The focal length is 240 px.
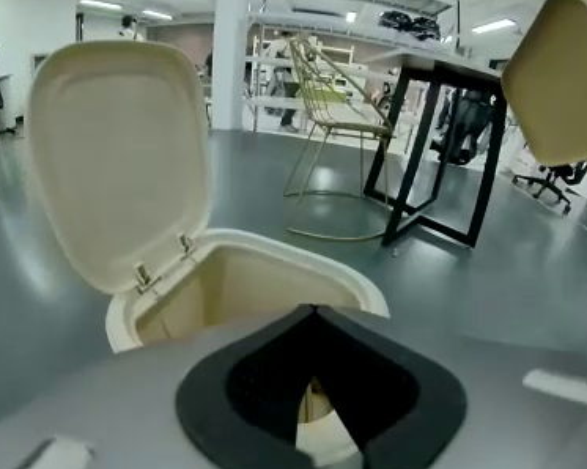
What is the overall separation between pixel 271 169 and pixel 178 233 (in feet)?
4.237

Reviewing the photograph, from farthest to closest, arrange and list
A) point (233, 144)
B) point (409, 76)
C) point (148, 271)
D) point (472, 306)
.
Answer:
1. point (233, 144)
2. point (409, 76)
3. point (472, 306)
4. point (148, 271)

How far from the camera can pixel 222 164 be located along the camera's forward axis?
59.02 inches

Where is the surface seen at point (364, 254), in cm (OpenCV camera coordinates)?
(27.9, 8.2, 92.6)

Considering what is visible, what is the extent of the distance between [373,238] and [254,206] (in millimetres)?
574

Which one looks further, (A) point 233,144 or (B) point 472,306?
(A) point 233,144

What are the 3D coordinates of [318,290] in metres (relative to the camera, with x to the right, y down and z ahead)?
(0.032, 0.074, 0.313)

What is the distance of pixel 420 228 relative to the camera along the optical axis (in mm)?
1099

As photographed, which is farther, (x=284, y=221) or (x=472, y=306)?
(x=284, y=221)

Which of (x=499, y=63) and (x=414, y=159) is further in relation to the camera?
(x=499, y=63)

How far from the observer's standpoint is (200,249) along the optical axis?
0.312m

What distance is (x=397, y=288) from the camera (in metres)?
0.781

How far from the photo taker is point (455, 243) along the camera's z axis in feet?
3.321

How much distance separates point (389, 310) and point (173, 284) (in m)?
0.643

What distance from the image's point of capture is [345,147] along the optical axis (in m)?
2.134

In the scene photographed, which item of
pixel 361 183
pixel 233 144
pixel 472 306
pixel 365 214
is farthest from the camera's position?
pixel 233 144

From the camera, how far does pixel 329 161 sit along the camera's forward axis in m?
1.767

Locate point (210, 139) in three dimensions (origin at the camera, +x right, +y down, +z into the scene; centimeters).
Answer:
(-73.8, -80.7, 191.5)

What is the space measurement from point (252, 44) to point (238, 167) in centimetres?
546.0

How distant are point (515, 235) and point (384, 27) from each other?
1911 mm

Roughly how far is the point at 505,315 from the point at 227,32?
8.531 feet

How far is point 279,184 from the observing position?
1347mm

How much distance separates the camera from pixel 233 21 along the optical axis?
1.520 m
